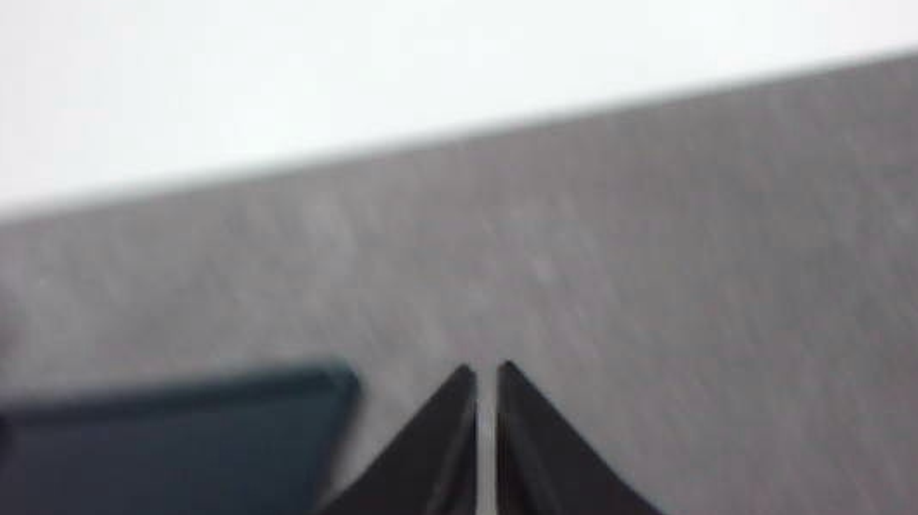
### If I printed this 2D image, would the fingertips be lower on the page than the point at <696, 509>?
no

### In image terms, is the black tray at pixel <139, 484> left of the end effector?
yes

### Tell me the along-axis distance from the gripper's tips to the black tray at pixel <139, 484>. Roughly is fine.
8 inches

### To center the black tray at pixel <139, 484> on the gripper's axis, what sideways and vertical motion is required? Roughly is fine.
left 7 inches, down 8 inches

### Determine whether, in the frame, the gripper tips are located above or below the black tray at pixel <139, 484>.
above

